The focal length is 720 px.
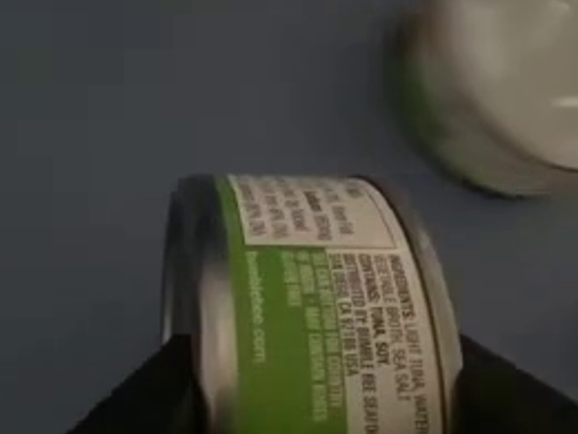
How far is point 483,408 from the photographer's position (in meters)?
0.080

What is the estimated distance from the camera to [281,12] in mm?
240

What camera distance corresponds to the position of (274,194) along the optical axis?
104 mm

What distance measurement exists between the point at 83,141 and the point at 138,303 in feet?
0.159

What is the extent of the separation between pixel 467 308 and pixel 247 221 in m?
0.152

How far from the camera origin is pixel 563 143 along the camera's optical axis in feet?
0.745

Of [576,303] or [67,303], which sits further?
[576,303]

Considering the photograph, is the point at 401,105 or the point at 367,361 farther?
the point at 401,105

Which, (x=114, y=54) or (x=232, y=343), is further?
(x=114, y=54)

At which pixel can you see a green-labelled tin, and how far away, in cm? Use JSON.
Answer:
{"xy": [327, 359], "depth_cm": 8.7}

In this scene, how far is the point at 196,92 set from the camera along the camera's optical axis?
21.9cm

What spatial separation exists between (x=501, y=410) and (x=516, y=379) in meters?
0.011

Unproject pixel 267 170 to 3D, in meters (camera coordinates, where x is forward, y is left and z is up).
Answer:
(0.221, 0.007, 0.014)

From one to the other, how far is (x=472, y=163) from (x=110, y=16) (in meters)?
0.120

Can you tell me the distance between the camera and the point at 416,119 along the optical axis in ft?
0.768

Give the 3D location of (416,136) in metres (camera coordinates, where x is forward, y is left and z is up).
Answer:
(0.242, -0.041, 0.026)

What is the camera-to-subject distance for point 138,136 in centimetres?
20.8

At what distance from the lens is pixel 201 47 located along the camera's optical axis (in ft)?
0.737
